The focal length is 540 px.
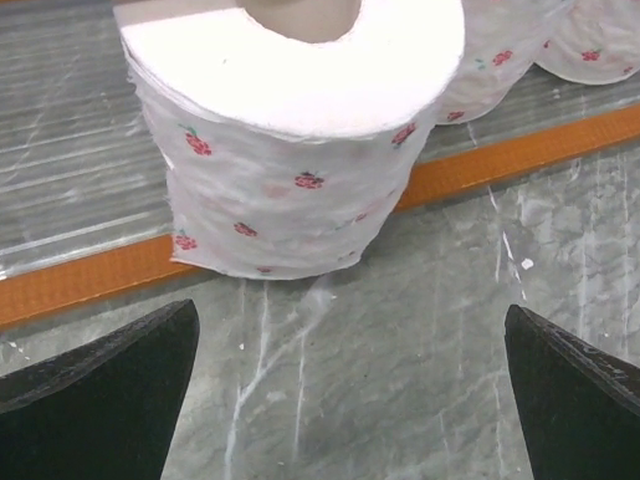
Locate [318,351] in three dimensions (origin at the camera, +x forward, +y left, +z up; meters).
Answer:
(0.269, 0.000, -0.056)

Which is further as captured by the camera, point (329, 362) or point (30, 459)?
point (329, 362)

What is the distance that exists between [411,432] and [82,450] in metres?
0.20

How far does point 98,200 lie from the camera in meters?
0.28

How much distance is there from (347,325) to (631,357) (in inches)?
6.52

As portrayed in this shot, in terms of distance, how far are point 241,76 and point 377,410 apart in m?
0.18

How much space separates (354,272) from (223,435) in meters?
0.10

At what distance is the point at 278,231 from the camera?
0.20 meters

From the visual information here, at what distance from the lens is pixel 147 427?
0.392 feet

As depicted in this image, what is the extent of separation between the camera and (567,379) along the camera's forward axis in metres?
0.10

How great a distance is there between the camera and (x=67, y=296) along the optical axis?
241 mm

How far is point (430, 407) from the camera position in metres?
0.27

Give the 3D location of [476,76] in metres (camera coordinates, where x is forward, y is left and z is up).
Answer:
(0.253, -0.075, 0.078)

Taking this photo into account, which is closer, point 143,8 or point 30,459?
point 30,459

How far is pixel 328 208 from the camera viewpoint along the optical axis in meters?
0.19

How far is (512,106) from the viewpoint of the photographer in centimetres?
32.5

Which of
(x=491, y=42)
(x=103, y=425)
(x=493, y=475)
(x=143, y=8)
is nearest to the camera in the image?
(x=103, y=425)

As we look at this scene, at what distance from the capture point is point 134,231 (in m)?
0.28

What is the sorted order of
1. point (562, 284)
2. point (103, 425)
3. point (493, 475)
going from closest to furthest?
point (103, 425) → point (493, 475) → point (562, 284)

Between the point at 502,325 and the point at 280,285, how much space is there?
0.401 feet

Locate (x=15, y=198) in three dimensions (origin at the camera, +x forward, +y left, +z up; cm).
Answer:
(27.4, 14.7, 2.0)

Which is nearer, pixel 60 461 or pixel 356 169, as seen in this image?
pixel 60 461

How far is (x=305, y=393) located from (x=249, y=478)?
45 millimetres
